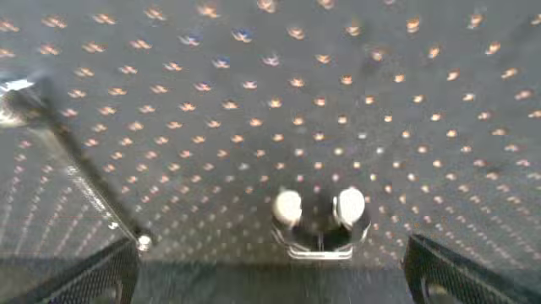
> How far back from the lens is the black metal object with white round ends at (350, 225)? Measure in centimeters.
13.1
